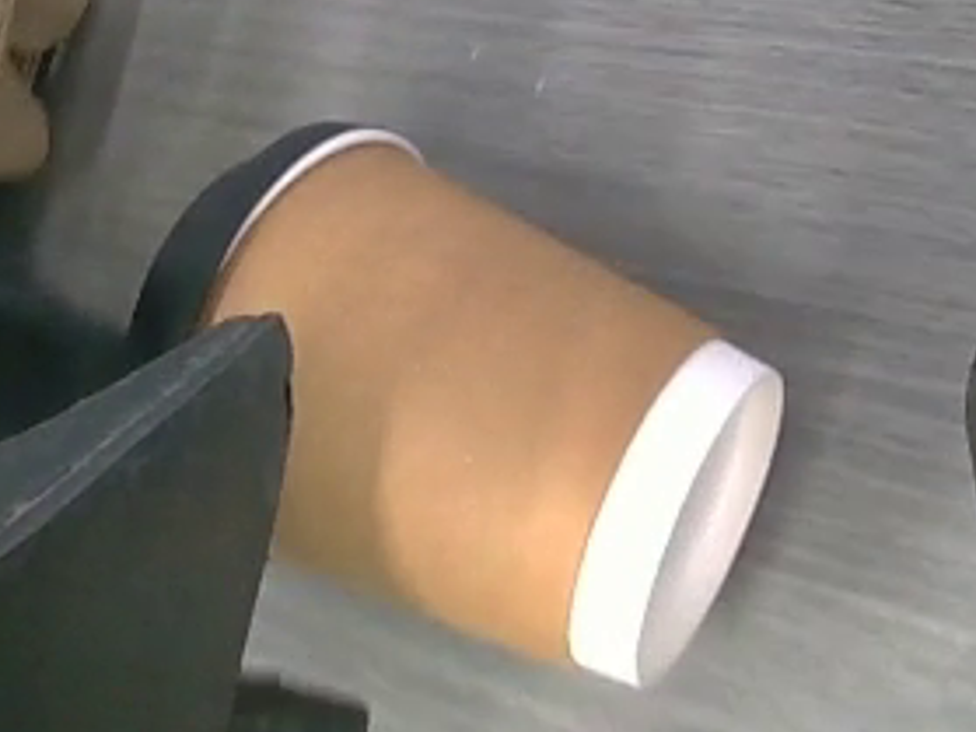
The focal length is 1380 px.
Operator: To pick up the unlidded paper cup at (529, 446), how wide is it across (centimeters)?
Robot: 6.8 cm
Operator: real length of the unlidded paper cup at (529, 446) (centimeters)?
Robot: 10.5 cm
